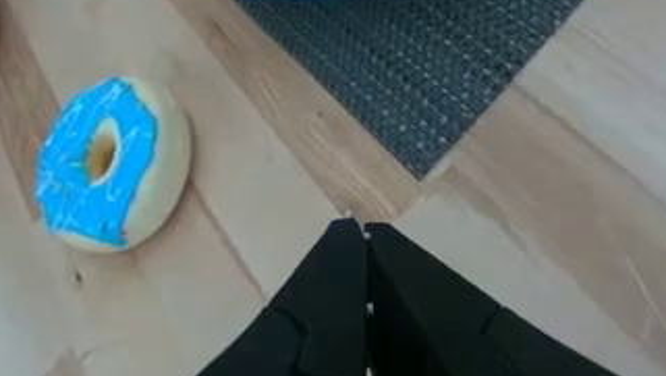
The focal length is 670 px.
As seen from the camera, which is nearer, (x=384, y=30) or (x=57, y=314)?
(x=384, y=30)

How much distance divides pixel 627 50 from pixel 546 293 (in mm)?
83

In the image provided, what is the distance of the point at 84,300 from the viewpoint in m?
0.317

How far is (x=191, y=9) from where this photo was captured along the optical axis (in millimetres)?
334

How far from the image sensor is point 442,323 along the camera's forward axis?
7.3 centimetres

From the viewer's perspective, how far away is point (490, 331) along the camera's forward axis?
7.1 centimetres

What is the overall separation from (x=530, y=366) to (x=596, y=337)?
0.511ft

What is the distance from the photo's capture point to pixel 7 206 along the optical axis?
1.204ft

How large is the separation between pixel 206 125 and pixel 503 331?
25.1cm

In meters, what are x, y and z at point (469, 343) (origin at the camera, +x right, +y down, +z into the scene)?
(0.013, 0.015, 0.069)

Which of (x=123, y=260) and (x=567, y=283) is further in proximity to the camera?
(x=123, y=260)

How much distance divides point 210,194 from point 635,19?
0.586 feet

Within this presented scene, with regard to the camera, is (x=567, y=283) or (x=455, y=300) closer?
(x=455, y=300)

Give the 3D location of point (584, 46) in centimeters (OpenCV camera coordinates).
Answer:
(8.5, -4.8, 22.9)

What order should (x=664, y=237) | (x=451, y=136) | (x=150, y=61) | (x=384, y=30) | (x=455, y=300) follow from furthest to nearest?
(x=150, y=61) > (x=384, y=30) > (x=451, y=136) > (x=664, y=237) > (x=455, y=300)

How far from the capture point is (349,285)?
0.082 metres

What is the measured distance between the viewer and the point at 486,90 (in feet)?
0.795

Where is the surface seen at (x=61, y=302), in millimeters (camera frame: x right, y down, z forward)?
(-131, 55, 325)

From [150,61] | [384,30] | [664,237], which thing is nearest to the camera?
[664,237]

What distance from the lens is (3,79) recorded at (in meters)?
0.405

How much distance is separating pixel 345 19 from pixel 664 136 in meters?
0.132

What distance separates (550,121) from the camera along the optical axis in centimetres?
22.9

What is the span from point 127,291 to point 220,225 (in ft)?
0.188
